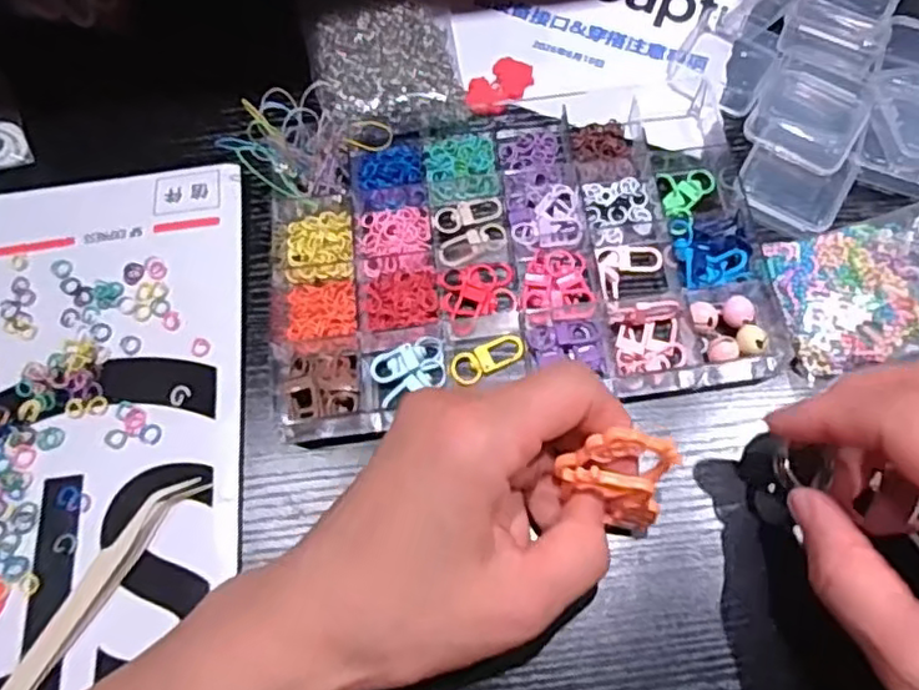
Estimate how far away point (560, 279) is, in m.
0.328
